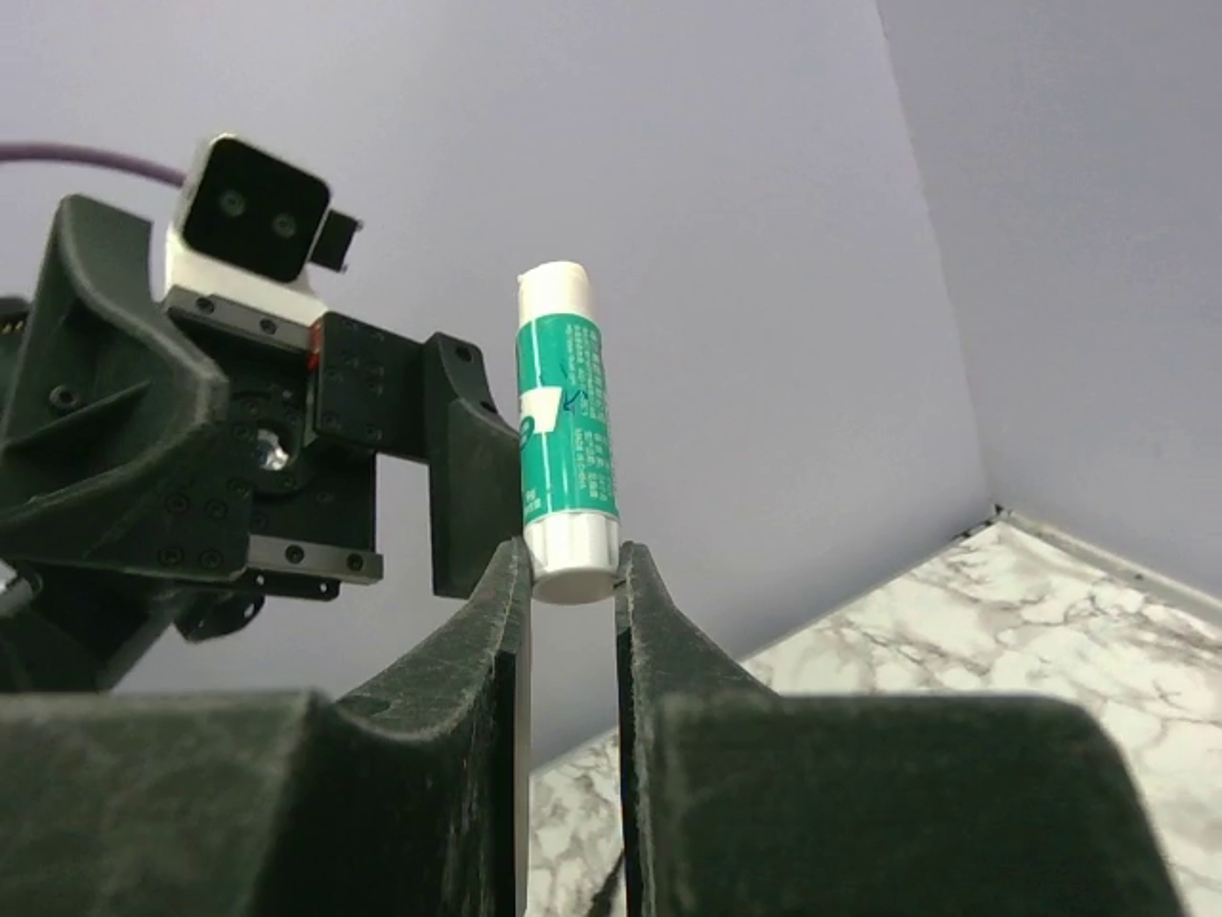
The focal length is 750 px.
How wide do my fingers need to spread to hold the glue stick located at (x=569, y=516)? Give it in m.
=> 0.018 metres
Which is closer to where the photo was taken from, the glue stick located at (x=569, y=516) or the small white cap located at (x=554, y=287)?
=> the glue stick
